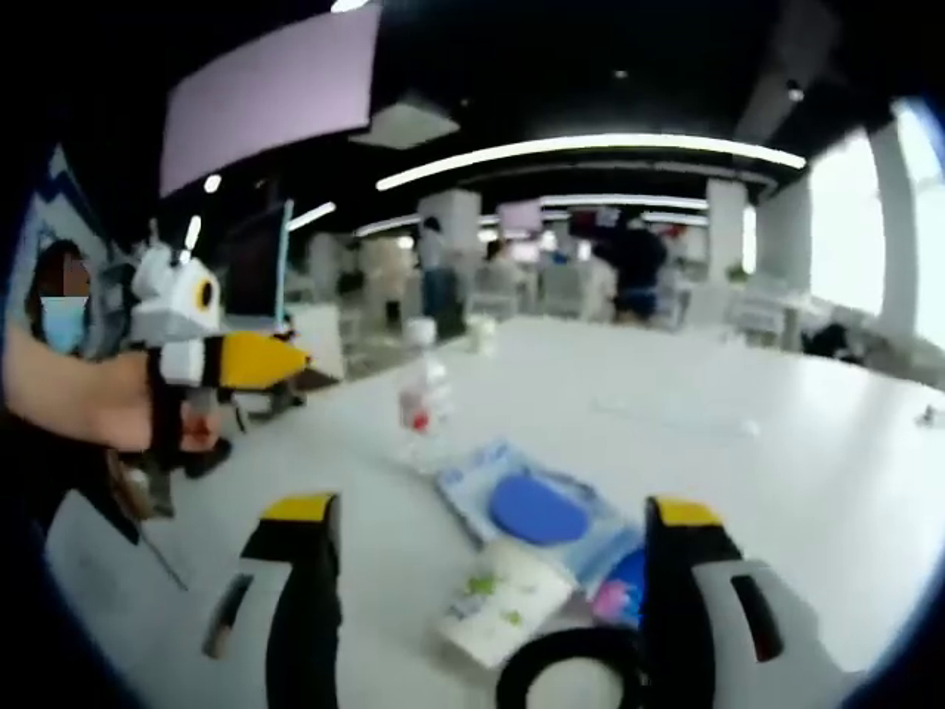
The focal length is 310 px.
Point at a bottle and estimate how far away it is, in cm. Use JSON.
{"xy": [424, 398], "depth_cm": 31.0}
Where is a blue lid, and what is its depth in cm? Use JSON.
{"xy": [529, 510], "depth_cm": 27.3}
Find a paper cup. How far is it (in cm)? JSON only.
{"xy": [517, 587], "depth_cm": 14.9}
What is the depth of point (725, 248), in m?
3.703
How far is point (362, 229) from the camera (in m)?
4.615
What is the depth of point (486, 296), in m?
2.935
